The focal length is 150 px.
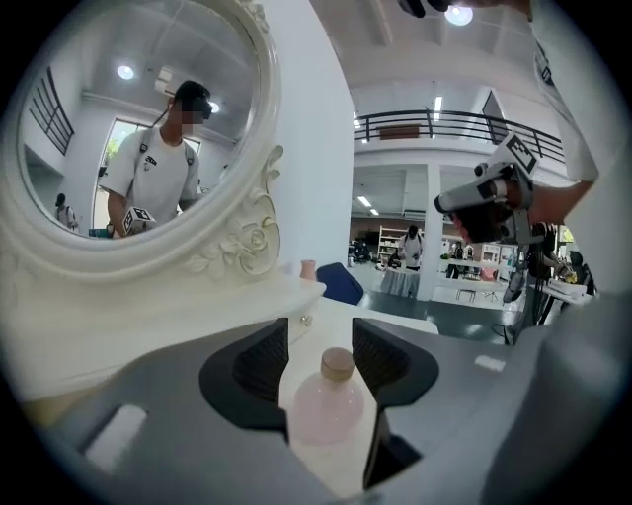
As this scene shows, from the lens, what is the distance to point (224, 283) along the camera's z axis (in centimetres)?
25.3

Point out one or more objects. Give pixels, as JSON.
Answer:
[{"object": "small pink bottle", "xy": [331, 415]}]

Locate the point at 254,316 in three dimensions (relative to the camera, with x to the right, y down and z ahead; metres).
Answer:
(-0.094, 0.098, 0.199)

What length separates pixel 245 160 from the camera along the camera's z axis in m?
0.252

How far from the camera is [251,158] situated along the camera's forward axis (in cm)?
25.9

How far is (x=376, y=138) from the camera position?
2.383m

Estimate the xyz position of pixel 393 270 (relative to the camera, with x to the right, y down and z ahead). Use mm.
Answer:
(1394, 387, 2583)

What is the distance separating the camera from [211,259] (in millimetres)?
229

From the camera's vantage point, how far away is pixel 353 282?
84.8 centimetres

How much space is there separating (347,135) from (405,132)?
8.028 ft

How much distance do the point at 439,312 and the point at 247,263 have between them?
2.653m

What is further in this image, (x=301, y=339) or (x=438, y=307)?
(x=438, y=307)

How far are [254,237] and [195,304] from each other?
0.165 meters

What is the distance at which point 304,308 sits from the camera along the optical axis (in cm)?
28.2

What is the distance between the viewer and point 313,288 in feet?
1.100

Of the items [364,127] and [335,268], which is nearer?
[335,268]

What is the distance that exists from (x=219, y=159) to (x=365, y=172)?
10.365 ft

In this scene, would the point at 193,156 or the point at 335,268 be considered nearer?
the point at 193,156
